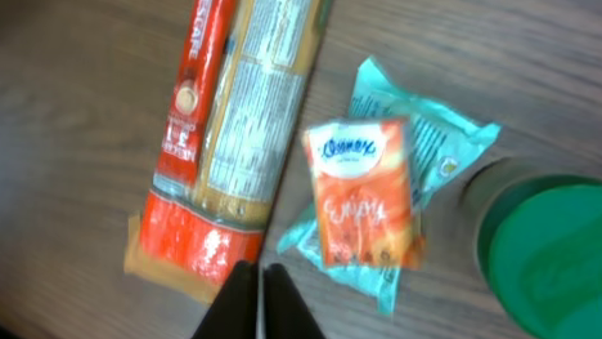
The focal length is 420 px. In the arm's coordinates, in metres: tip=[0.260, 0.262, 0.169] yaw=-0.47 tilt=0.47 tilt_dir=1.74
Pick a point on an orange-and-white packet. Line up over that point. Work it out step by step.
Orange-and-white packet: at (356, 150)
Where the gripper would land: (332, 188)
Error right in the picture ≈ 0.012 m
Error up in the picture ≈ 0.019 m
Picture right, in the arm's axes = (cos(yaw), sin(yaw)) = (cos(-0.47), sin(-0.47)) = (0.892, -0.453)
Picture up, in the arm's axes = (-sin(yaw), cos(yaw)) = (0.453, 0.892)
Move = error right × picture right + error up × picture up = 0.012 × (0.892, -0.453) + 0.019 × (0.453, 0.892) = (0.019, 0.012) m
Target = tip + move = (0.260, 0.262) + (0.019, 0.012) = (0.279, 0.274) m
Distance to move = √(0.019² + 0.012²) = 0.022 m
Lined up to begin with (within 0.02 m)? 0.022 ≥ 0.02, so no
